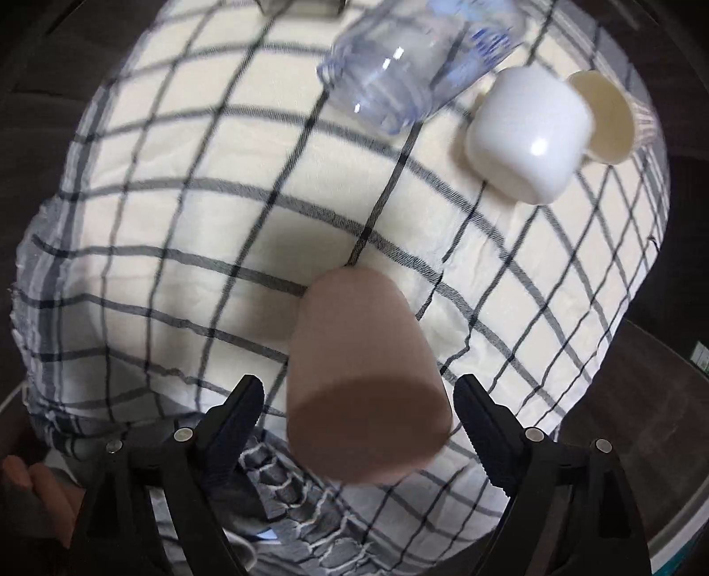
How much is the distance from the checked cloth near (198,212) to the pink cup near (364,378), in mm? Number only.
Answer:
152
Along the viewing direction, how far away is the pink cup near (364,378), in mm? Number only.
Answer:
73
Find how much deeper the checked cloth near (198,212) is than pixel (438,388) in this image. In mm, please. Number only.
Answer:
75
Give an estimate of the distance between pixel (438,388) and pixel (471,144). In mm, please. Number only.
Answer:
122
Say which is nearer to the lens: pixel (471,144) or pixel (394,202).
Answer:
pixel (471,144)
Compute the depth of pixel (455,253) in camera coordinates. In mm, please. Number only.
Answer:
169
What depth does the camera see pixel (542,366) at, in mm? Number only.
Answer:
201
